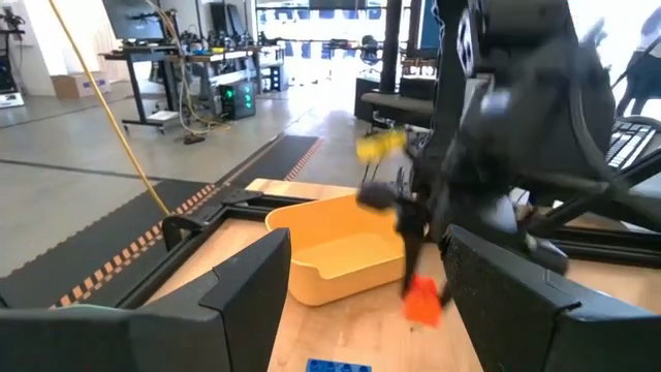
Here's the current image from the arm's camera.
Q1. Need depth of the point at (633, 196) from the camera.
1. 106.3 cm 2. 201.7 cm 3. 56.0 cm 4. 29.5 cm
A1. 3. 56.0 cm

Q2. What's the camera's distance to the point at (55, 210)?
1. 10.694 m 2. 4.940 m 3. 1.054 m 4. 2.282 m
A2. 4. 2.282 m

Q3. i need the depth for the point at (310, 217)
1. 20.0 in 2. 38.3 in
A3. 1. 20.0 in

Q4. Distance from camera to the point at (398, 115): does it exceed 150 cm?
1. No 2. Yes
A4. 1. No

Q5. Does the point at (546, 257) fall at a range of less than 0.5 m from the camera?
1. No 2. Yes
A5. 2. Yes

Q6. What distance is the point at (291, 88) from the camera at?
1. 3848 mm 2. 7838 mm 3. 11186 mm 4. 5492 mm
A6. 4. 5492 mm

